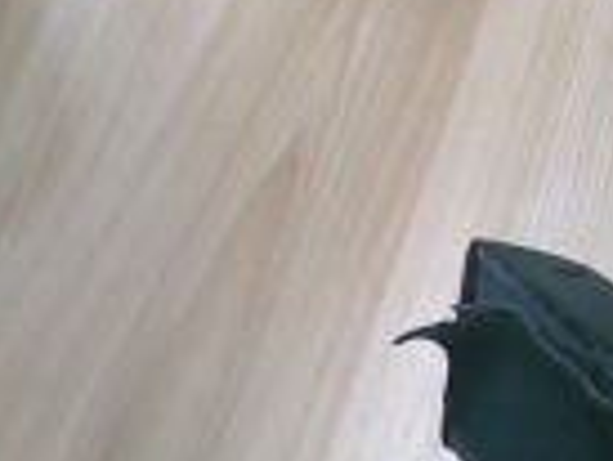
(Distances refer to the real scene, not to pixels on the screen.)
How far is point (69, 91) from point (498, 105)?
131 millimetres

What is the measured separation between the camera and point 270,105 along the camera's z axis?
0.305 meters

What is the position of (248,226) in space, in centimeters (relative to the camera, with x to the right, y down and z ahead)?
(-1.8, -0.1, 28.4)

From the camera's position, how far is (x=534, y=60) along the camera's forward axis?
327mm

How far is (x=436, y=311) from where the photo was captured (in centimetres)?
28.0

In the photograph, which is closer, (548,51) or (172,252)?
(172,252)

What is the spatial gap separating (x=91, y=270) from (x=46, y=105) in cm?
5.9

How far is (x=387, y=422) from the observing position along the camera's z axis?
262 millimetres

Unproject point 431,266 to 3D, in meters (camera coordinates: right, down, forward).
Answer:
(0.034, 0.011, 0.287)

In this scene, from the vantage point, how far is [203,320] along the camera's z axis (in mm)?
267

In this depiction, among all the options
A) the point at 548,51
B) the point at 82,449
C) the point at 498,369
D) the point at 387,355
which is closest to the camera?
the point at 498,369

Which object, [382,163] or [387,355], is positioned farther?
[382,163]

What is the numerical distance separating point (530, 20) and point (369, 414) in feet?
0.477

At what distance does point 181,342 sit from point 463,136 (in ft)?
0.355

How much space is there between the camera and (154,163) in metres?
0.289

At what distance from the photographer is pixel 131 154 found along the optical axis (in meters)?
0.290

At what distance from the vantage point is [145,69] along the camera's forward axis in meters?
0.305

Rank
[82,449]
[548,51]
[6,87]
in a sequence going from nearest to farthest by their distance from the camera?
[82,449]
[6,87]
[548,51]

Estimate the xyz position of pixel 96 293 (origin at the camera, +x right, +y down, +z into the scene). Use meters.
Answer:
(-0.059, 0.017, 0.266)

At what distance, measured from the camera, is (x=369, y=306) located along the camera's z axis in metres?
0.277

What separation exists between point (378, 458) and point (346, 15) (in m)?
0.145

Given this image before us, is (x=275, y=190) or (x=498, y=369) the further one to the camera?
(x=275, y=190)
